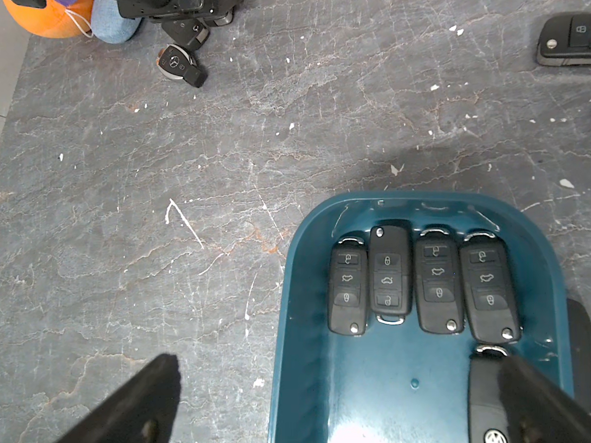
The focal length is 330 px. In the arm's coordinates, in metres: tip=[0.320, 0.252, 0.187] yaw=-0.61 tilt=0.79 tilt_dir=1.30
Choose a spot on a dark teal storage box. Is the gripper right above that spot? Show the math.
Dark teal storage box: at (392, 396)
Going straight down, the gripper lands at: (414, 315)
Offset right in the image ≈ -0.021 m
Offset up in the image ≈ -0.055 m
Image right, in the arm's axes = (cos(yaw), sin(yaw)) = (cos(-0.61), sin(-0.61)) = (0.820, -0.573)
Image up, in the arm's axes = (-sin(yaw), cos(yaw)) = (0.573, 0.820)
Move = offset right * image right + offset up * image up = -0.021 * (0.820, -0.573) + (-0.055) * (0.573, 0.820) = (-0.049, -0.033) m
New position = tip + move = (0.320, 0.252) + (-0.049, -0.033) = (0.271, 0.219) m
Length of the move = sqrt((-0.049)^2 + (-0.033)^2) = 0.059 m
Lined up (within 0.02 m)? 0.059 >= 0.02, so no
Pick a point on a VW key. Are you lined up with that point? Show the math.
VW key: at (485, 417)
Going straight down, the gripper lands at: (414, 315)
Offset right in the image ≈ 0.042 m
Offset up in the image ≈ -0.055 m
Image right, in the arm's axes = (cos(yaw), sin(yaw)) = (cos(-0.61), sin(-0.61)) = (0.820, -0.573)
Image up, in the arm's axes = (-sin(yaw), cos(yaw)) = (0.573, 0.820)
Move = offset right * image right + offset up * image up = 0.042 * (0.820, -0.573) + (-0.055) * (0.573, 0.820) = (0.003, -0.069) m
New position = tip + move = (0.320, 0.252) + (0.003, -0.069) = (0.323, 0.183) m
Length of the move = sqrt(0.003^2 + (-0.069)^2) = 0.069 m
Lined up (within 0.02 m)? 0.069 >= 0.02, so no
